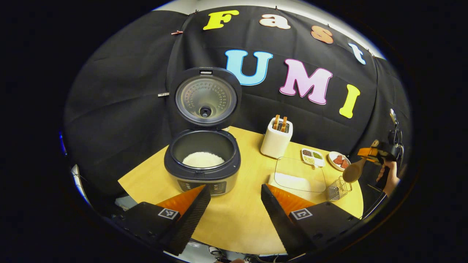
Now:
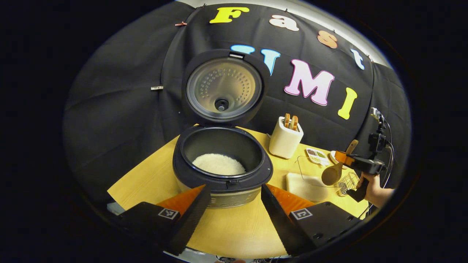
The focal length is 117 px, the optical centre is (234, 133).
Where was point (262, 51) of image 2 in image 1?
[255, 54]
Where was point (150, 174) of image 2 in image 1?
[154, 167]
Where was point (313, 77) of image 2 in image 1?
[308, 76]
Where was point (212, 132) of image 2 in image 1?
[199, 134]
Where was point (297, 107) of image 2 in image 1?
[295, 107]
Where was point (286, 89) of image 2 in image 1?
[282, 90]
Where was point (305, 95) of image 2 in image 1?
[302, 95]
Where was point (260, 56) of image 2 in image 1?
[253, 59]
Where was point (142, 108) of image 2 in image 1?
[151, 113]
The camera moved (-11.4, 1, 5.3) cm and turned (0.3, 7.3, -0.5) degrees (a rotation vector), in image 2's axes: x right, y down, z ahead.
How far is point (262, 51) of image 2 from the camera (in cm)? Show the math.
Same point in image 1: (255, 54)
Lens distortion: too large to triangulate
Depth: about 55.4 cm
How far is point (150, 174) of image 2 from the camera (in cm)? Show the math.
Same point in image 1: (154, 167)
Lens distortion: too large to triangulate
Depth: about 30.1 cm
